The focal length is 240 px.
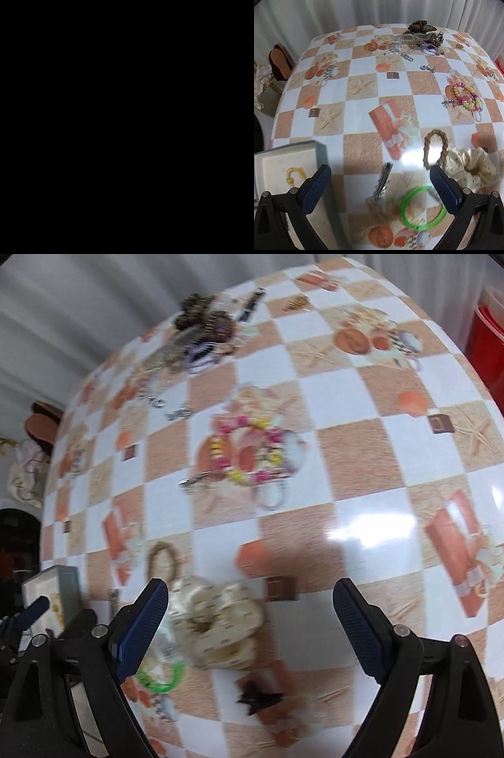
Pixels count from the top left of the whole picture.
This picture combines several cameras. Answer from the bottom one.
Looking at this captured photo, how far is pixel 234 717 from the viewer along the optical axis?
0.16 m

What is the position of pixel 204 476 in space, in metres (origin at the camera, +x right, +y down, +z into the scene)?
(-0.047, -0.030, 0.231)

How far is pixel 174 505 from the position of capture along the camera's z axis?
0.24m

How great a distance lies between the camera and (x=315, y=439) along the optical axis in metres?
0.20

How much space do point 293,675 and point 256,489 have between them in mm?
165

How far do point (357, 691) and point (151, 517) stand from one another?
26.5 cm

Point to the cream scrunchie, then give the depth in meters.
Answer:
(217,626), 0.153 meters

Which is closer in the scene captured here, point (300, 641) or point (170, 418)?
point (300, 641)

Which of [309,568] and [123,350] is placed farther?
[123,350]

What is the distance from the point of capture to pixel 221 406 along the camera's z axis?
0.803 feet

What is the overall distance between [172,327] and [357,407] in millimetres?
389

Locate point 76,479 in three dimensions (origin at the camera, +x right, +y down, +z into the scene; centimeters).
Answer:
(-30.0, -5.0, 32.7)

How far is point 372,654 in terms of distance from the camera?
0.06 metres

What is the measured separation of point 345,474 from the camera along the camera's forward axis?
18.4 cm

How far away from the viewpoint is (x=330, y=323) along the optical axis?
225 mm

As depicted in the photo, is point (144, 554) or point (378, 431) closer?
point (378, 431)

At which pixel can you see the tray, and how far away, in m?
(51, 595), 0.293 m

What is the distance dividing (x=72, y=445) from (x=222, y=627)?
1.475 feet

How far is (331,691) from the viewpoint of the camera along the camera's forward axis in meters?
0.14
